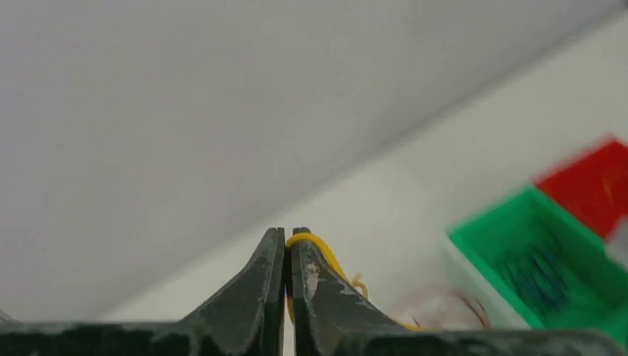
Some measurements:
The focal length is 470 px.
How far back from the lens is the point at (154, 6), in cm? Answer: About 51.7 centimetres from the camera.
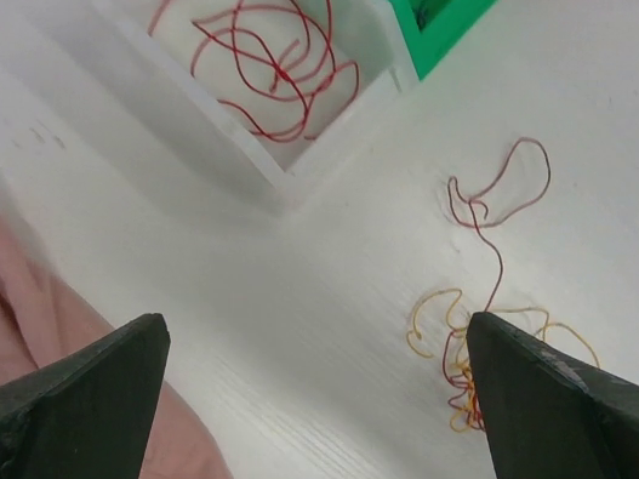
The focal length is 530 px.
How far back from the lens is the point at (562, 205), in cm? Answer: About 38.4 centimetres from the camera.
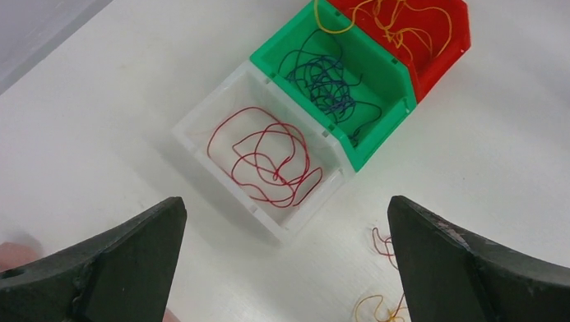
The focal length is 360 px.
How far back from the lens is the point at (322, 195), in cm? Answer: About 41.2 centimetres from the camera.
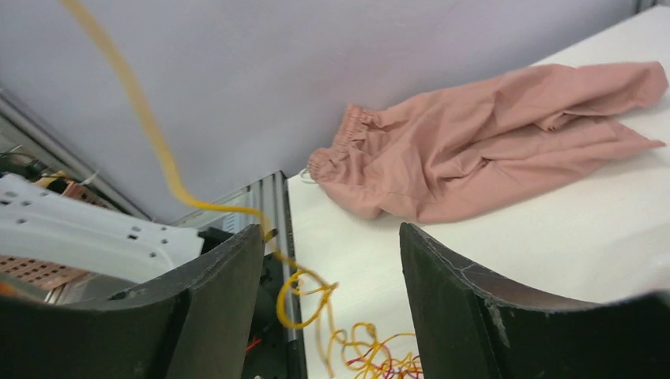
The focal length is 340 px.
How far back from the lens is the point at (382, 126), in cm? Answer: About 61.4 centimetres from the camera.
